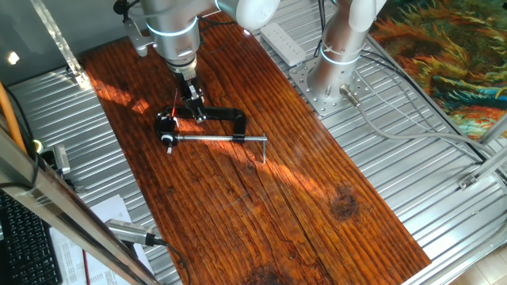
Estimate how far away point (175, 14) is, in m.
0.670
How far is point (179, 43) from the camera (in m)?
0.730
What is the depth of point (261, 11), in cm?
65.9
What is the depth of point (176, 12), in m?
0.666
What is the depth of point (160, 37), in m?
0.726
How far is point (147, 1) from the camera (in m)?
0.645
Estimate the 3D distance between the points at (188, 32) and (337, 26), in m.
0.472
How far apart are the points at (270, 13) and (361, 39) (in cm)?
45.3
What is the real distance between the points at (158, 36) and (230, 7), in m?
0.163
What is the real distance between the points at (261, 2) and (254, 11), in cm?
1.9
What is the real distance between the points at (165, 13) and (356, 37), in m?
0.577
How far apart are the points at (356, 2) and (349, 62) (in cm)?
23.2
